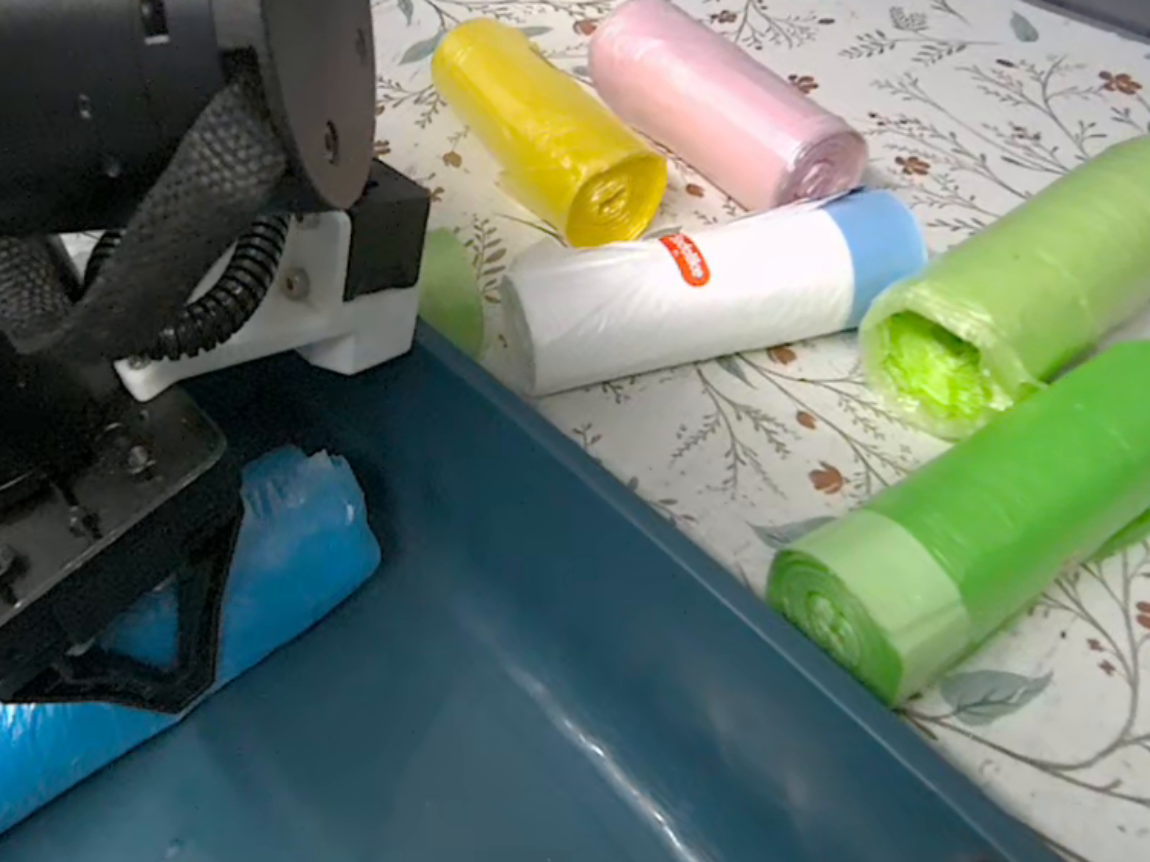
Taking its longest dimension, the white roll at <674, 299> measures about 15.0 centimeters.
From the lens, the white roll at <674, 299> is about 35.5 centimeters away.
